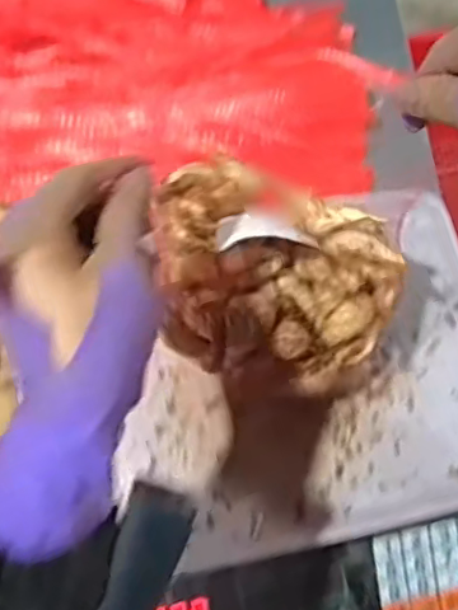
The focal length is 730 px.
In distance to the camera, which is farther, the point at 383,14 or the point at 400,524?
the point at 383,14

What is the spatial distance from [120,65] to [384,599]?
507 mm

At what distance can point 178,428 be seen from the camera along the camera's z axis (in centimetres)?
49.8

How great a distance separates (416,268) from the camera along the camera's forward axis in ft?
1.735

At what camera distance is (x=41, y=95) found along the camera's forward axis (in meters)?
0.688

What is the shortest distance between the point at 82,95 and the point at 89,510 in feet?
1.576

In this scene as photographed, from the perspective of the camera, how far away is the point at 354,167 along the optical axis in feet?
2.061

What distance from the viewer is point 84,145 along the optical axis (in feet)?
2.161

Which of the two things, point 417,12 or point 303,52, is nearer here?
point 303,52

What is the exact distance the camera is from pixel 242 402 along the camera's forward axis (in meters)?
0.497

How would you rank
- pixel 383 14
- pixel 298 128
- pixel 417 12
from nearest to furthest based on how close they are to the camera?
pixel 298 128 < pixel 383 14 < pixel 417 12

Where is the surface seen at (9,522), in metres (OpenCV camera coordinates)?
(-0.076, 0.075, 0.292)

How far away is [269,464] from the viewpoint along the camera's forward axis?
48.5 cm

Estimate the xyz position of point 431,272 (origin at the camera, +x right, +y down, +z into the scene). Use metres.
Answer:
(0.148, -0.024, 0.522)

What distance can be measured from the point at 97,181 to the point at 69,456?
110 millimetres

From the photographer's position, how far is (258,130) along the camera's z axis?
0.657 meters

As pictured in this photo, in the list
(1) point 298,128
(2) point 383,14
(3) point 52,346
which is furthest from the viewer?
(2) point 383,14

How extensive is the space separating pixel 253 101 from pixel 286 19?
0.360 feet

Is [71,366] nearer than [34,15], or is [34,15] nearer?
[71,366]

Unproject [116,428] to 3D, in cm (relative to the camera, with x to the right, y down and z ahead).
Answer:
(-4.2, 4.6, 30.8)

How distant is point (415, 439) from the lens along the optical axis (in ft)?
1.586

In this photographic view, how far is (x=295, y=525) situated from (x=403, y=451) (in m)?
0.081

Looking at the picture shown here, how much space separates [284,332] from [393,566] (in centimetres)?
18.6
